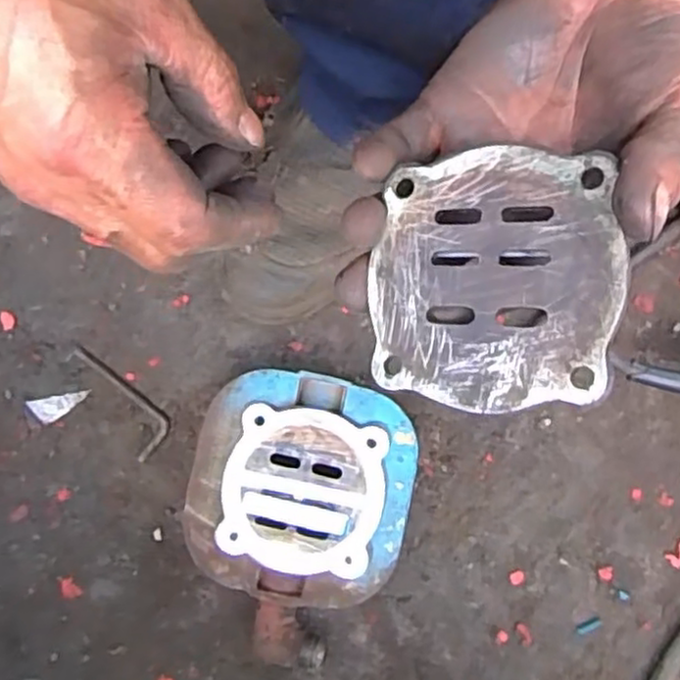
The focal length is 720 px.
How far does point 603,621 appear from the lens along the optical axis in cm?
42.7

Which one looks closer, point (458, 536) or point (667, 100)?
point (667, 100)

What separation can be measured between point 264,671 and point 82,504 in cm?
14.7

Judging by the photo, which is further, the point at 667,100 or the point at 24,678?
the point at 24,678

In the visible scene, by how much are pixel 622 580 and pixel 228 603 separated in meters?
0.234

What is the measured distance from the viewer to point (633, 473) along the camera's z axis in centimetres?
44.7

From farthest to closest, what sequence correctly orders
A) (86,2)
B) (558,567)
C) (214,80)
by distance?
(558,567)
(214,80)
(86,2)

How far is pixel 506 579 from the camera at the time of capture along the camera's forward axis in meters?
0.430

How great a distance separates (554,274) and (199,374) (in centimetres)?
28.0

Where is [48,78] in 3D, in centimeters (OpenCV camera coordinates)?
(-8.0, -7.1, 19.8)

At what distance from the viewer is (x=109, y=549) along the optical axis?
1.424ft

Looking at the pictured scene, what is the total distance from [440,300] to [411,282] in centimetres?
1.3

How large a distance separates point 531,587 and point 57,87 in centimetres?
36.9

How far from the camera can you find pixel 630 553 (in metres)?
0.436

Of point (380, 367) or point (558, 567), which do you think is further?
point (558, 567)

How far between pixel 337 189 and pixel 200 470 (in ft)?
0.586

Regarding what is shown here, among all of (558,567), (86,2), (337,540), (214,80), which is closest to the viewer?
(86,2)

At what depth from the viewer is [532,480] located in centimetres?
44.2

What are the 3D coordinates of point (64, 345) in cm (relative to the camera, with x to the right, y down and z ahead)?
(-17.5, 0.3, 46.0)

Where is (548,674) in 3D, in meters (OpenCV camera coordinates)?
(0.120, 0.193, 0.419)

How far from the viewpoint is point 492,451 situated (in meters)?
0.445

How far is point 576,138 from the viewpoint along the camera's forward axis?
0.266 meters

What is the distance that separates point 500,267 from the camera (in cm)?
23.6
